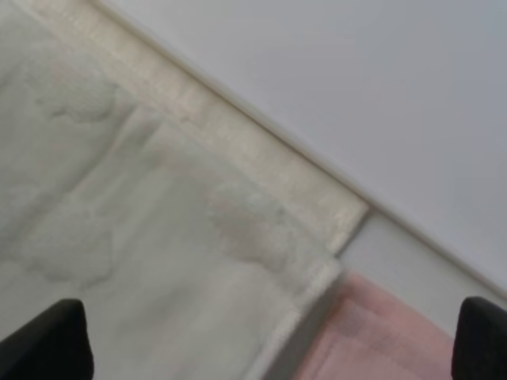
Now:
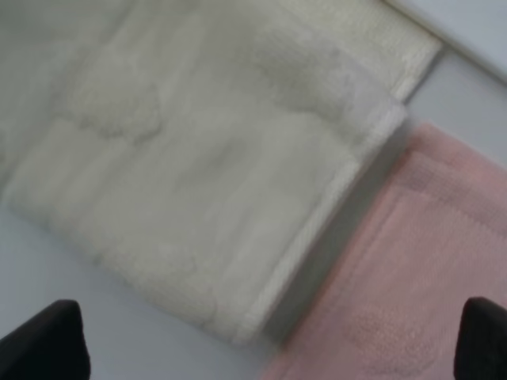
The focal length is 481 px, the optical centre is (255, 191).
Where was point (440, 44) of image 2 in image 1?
[367, 206]
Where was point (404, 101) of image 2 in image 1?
[337, 254]
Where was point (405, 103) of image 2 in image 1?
[338, 255]
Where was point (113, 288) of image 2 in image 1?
out of view
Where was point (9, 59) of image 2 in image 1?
out of view
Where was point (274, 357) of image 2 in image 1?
out of view
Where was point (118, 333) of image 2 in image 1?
out of view
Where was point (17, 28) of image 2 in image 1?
out of view
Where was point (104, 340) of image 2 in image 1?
out of view
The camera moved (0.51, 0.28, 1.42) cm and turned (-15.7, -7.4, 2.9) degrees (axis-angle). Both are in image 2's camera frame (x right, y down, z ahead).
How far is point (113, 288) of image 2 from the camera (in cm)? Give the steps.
In image 1: out of view, so can't triangulate
Depth ≈ 19.9 cm
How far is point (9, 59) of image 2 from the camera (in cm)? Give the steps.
In image 1: out of view, so can't triangulate
Depth ≈ 19.0 cm
